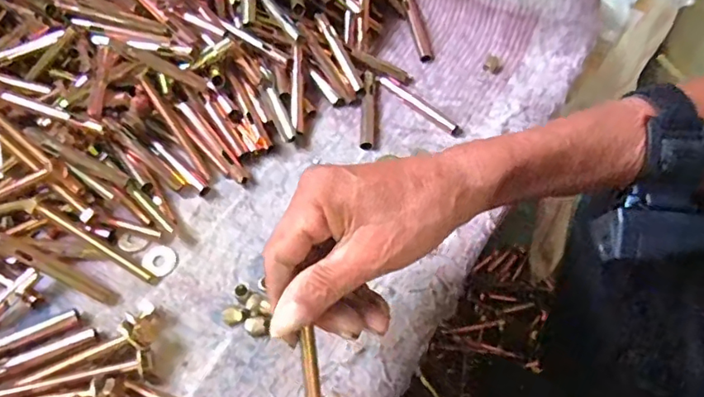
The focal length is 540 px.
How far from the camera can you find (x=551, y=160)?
0.300 metres

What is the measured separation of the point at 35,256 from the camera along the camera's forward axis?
0.387m

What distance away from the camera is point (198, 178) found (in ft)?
1.470

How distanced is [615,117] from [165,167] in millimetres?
334

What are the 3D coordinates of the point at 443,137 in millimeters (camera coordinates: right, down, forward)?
(80, -53, 477)

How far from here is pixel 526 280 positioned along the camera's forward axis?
961 millimetres

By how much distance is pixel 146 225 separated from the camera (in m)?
0.425

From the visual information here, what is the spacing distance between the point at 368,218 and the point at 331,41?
271mm

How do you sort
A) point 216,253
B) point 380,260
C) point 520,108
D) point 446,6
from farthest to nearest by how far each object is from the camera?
point 446,6
point 520,108
point 216,253
point 380,260

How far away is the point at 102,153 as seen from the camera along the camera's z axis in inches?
17.55

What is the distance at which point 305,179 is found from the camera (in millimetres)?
290

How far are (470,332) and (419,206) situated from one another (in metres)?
0.585

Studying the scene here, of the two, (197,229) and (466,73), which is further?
(466,73)

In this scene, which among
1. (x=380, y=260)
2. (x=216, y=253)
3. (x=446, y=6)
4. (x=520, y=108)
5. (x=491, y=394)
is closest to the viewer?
(x=380, y=260)

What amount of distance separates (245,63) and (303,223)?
25.1cm

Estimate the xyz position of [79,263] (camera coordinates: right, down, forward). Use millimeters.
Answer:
(-206, 49, 411)

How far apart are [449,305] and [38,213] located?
1.024ft

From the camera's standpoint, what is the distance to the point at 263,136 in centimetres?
45.9

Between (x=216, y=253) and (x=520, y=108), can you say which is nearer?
(x=216, y=253)

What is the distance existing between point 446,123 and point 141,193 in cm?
26.0

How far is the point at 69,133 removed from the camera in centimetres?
43.4

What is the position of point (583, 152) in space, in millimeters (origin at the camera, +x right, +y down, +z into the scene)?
(128, -25, 301)

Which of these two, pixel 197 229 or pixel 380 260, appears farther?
pixel 197 229
